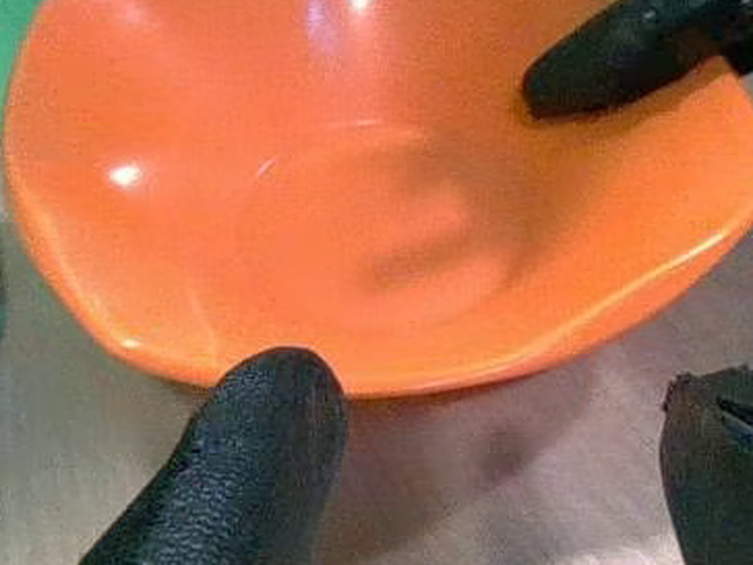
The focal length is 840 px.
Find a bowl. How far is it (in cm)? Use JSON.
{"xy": [274, 143], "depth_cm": 29.2}
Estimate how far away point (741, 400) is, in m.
0.085
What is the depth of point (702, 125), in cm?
21.7
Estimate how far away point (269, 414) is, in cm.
8.0
